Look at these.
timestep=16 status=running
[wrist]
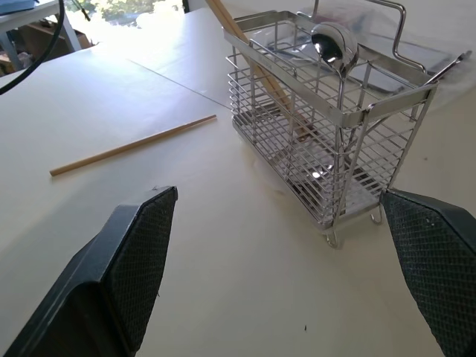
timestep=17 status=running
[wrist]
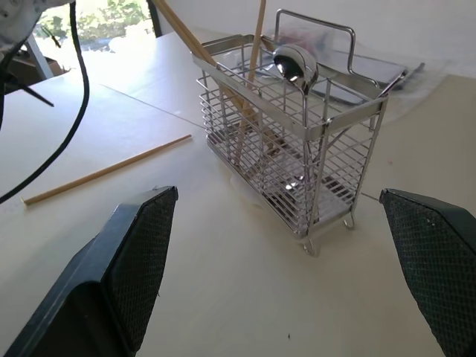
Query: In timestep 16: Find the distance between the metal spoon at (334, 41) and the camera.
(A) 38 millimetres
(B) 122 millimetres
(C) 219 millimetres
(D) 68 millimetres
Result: (C) 219 millimetres
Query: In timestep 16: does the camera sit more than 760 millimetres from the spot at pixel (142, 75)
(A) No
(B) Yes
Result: (A) No
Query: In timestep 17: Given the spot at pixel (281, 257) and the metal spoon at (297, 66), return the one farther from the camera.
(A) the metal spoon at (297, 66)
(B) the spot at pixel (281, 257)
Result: (B) the spot at pixel (281, 257)
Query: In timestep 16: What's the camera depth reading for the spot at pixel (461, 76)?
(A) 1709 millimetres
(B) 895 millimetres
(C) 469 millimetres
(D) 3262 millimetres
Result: (C) 469 millimetres
